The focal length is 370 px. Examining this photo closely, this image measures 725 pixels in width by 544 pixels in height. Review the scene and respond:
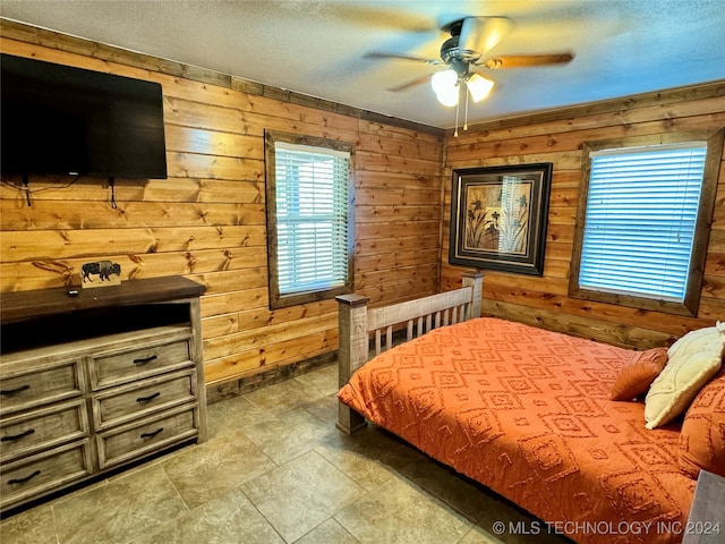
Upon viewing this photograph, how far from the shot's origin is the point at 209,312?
9.29 ft

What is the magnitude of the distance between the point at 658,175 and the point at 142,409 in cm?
413

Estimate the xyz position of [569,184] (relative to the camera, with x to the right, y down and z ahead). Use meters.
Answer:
(1.96, -0.83, 3.55)

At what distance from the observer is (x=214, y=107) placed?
2688mm

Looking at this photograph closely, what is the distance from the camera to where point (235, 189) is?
2.85m

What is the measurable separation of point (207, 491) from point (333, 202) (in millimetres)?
2478

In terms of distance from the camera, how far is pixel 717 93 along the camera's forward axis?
109 inches

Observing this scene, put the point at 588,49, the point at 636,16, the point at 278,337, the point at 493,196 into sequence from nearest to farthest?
the point at 636,16 → the point at 588,49 → the point at 278,337 → the point at 493,196

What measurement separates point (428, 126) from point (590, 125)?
1.63 metres

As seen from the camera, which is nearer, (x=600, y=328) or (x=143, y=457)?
(x=143, y=457)

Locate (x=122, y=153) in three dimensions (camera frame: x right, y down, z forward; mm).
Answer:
(-1456, -719, 2273)

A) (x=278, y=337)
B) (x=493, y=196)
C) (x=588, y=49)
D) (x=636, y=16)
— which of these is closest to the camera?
(x=636, y=16)

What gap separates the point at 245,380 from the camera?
122 inches

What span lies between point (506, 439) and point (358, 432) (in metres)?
1.13

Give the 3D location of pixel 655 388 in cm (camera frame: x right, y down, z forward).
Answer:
(137, 54, 175)

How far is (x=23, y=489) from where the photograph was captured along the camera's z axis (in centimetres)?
183

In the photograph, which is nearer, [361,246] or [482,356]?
[482,356]

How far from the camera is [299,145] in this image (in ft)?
10.4

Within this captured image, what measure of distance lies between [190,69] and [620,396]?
3.26 meters

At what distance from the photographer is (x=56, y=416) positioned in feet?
6.16

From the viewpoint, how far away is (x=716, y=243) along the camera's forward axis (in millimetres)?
2844

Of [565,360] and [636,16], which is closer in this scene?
[636,16]

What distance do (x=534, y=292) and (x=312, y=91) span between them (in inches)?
114
